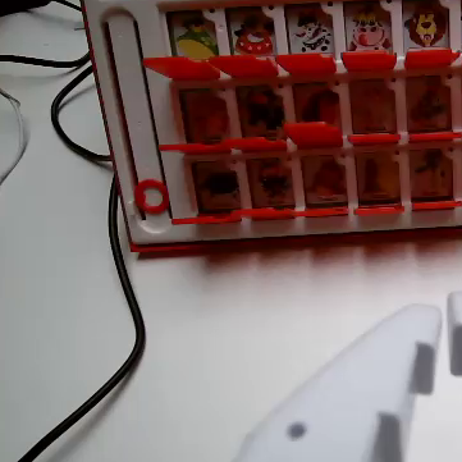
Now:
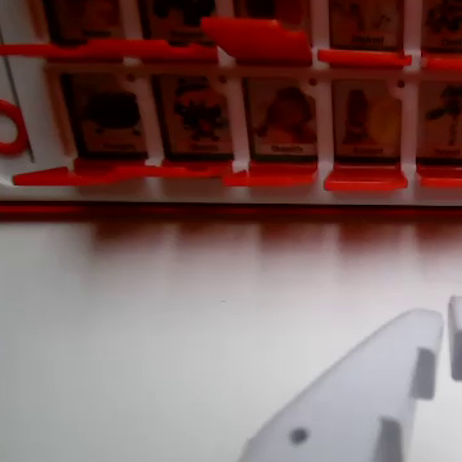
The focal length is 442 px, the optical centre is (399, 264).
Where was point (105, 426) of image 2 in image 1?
[220, 375]
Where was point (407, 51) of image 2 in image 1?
[399, 132]
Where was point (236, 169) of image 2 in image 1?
[297, 212]
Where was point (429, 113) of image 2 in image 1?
[417, 169]
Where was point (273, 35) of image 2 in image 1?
[322, 131]
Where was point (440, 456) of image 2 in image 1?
[439, 383]
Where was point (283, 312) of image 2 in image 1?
[330, 301]
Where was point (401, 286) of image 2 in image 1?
[406, 280]
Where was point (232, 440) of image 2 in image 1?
[302, 379]
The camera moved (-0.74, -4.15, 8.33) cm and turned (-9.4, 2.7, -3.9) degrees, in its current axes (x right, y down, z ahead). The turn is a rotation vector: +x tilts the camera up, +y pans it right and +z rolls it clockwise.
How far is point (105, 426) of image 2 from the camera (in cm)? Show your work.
Match in image 1: (220, 375)
Lens distortion: small
With the camera's turn undone = (220, 375) rotated by (9.4, -2.7, 3.9) degrees = (195, 289)
Shift in y = 289 − 426 = -137 px
Pixels from centre = 289 − 264 = 25 px
Depth = (focal length × move down − pixels from centre × move ahead) / shift = (442 × (-4.15) − 25 × 8.33) / (-137) = (-1834.3 − 208.25) / (-137) = -2042.55 / (-137) = 14.9 cm
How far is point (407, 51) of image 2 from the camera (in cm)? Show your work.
Match in image 1: (399, 132)
Lens distortion: small
With the camera's turn undone = (399, 132) rotated by (9.4, -2.7, 3.9) degrees = (390, 48)
Shift in x = 390 − 407 = -17 px
Pixels from centre = 390 − 399 = -9 px
Depth = (focal length × move right − pixels from centre × move ahead) / shift = (442 × (-0.74) − (-9) × 8.33) / (-17) = (-327.08 − (-74.97)) / (-17) = -252.11 / (-17) = 14.8 cm
